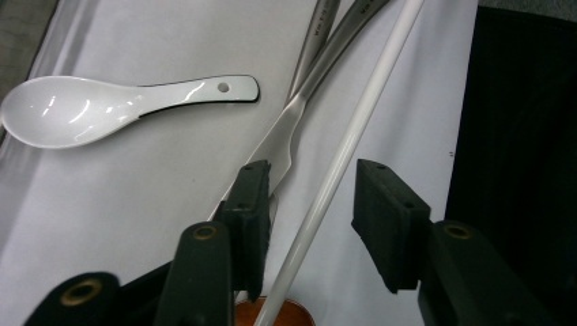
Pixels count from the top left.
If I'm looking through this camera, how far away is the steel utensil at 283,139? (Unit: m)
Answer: 0.160m
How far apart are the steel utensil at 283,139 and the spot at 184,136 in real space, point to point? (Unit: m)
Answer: 0.061m
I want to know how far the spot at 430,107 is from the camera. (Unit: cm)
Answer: 17.4cm
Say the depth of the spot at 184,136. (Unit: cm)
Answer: 17.5cm
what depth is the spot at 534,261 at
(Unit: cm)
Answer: 18.8cm
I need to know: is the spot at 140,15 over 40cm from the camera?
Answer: No
